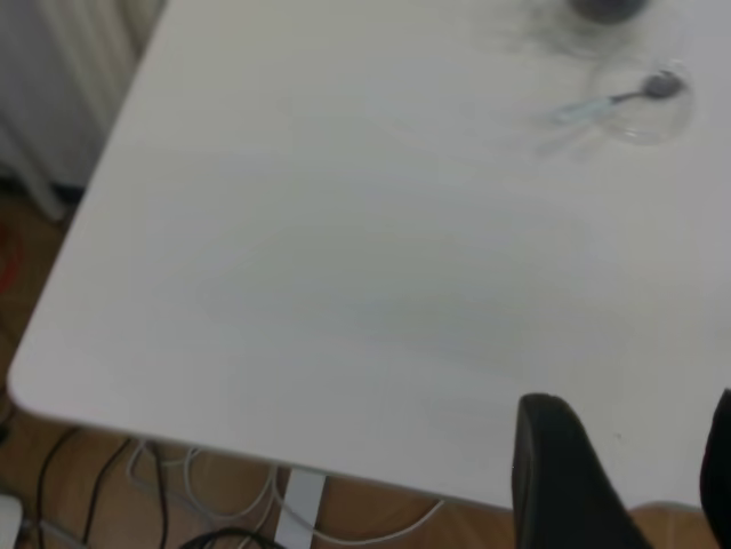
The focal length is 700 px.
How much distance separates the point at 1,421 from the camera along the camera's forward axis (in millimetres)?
1269

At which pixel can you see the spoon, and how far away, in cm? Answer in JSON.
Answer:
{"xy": [611, 102], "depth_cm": 58.4}

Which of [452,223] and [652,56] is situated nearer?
[452,223]

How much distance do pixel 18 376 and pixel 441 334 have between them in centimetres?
29.7

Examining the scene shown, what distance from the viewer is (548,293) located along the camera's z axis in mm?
514

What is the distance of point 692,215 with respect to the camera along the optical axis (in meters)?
0.539

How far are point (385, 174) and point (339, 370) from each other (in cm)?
16.7

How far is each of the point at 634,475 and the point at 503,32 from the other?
38.5 centimetres

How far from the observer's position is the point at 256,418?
0.479 metres

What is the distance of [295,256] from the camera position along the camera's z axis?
531 millimetres

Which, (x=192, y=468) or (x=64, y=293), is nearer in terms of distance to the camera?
(x=64, y=293)

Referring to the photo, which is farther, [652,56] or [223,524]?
[223,524]

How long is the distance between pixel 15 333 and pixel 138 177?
97.0 cm

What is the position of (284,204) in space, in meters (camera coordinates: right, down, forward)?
(-0.070, -0.062, 0.551)

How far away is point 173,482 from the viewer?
1211mm

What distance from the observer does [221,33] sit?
2.056 ft

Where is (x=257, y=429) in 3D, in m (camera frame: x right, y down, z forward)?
(-0.078, 0.100, 0.475)

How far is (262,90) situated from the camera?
23.57 inches
